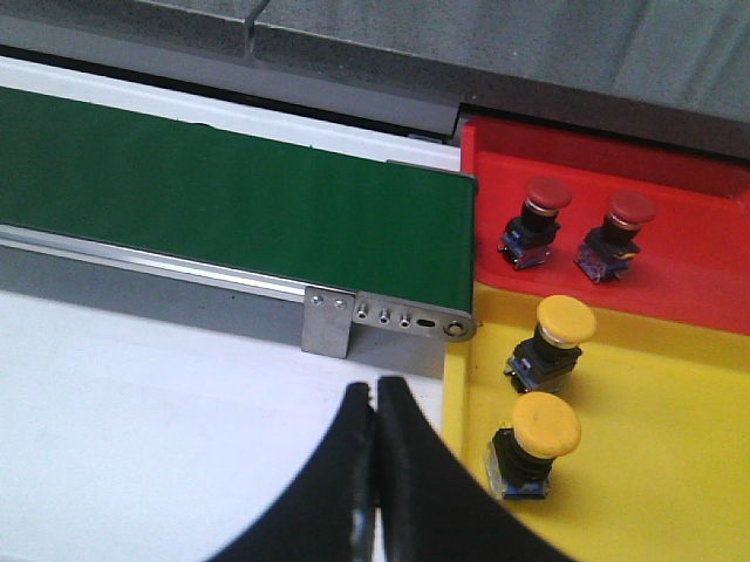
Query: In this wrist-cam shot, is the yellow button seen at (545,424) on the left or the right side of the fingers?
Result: right
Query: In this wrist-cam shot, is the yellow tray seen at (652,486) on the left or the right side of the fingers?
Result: right
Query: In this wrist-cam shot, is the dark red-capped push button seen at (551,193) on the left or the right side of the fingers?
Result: right
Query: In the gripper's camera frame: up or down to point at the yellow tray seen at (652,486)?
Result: down
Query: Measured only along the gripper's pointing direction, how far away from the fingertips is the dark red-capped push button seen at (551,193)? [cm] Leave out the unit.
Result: 35.3
